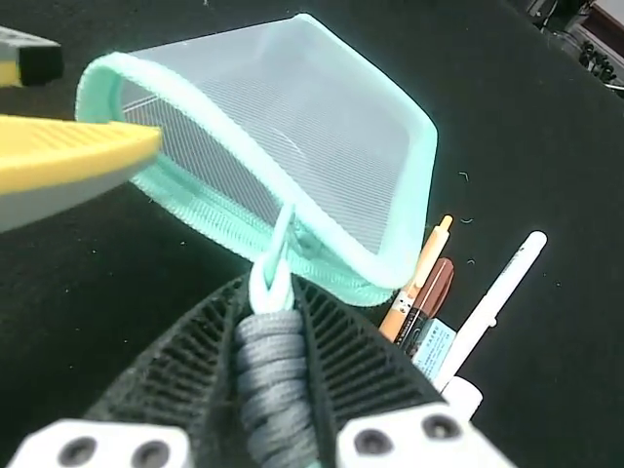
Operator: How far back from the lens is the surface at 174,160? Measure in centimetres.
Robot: 17.1 cm
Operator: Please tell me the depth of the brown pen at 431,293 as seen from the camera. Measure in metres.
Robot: 0.280 m
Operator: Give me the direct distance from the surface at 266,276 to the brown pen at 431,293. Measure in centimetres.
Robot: 17.9 cm
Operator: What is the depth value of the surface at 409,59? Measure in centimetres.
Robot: 33.3 cm
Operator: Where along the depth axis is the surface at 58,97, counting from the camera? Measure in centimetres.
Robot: 26.9 cm
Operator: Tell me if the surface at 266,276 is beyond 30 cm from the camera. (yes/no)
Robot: no
